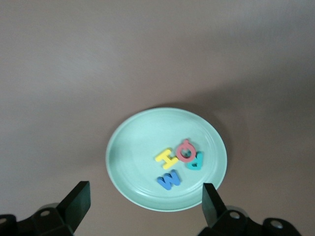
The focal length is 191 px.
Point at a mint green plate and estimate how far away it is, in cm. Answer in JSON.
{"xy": [133, 147], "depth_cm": 33.6}
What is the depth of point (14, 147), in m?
0.351
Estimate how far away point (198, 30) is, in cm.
27.0
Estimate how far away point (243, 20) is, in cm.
26.3
